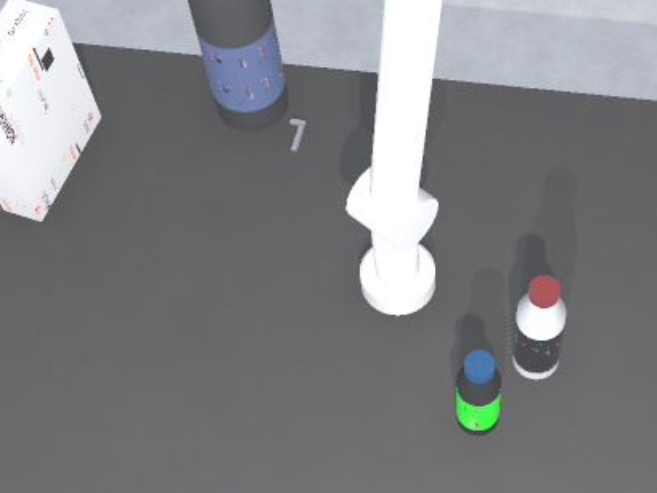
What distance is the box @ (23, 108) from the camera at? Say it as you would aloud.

One hundred forty-one centimetres.

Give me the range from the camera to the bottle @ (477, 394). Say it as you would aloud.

One hundred twenty-six centimetres.

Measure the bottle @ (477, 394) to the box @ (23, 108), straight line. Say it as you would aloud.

Fifty-eight centimetres.

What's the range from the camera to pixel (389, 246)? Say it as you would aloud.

One hundred thirty-three centimetres.

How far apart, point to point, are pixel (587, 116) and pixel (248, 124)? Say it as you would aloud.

Forty centimetres.

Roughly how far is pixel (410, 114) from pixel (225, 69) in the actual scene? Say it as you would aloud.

Thirty-seven centimetres.

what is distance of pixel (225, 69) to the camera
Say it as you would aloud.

One hundred forty-seven centimetres.

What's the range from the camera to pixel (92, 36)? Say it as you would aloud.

Two hundred fifty-six centimetres.

